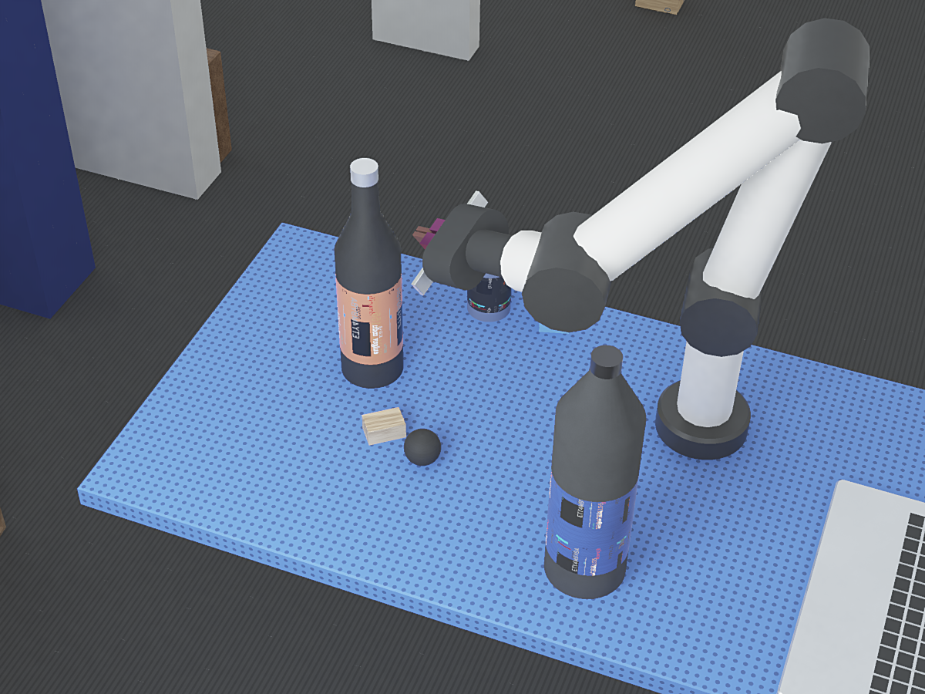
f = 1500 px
Query: how far past the bottle @ (x=593, y=480) is the surface at (x=783, y=366), depth-wise
[feet]
Result: 1.3 feet
Query: The ball @ (x=422, y=446) — depth, in feet?
Result: 5.5 feet
Query: Q: distance between the ball @ (x=422, y=446) and the block @ (x=384, y=426), in feet?
Result: 0.2 feet
Query: Work out how far the surface at (x=606, y=223) is from the camera's viewpoint. [feet]
Result: 4.8 feet
Query: How far into the scene is the block @ (x=384, y=426), counting from the camera, in feet?
Result: 5.7 feet
Query: I need the actual distance from the surface at (x=783, y=366) to the bottle @ (x=593, y=480), not the on-screen one. [feet]
Result: 1.6 feet
Query: Depth estimate for the surface at (x=869, y=544), please. [feet]
Result: 5.3 feet
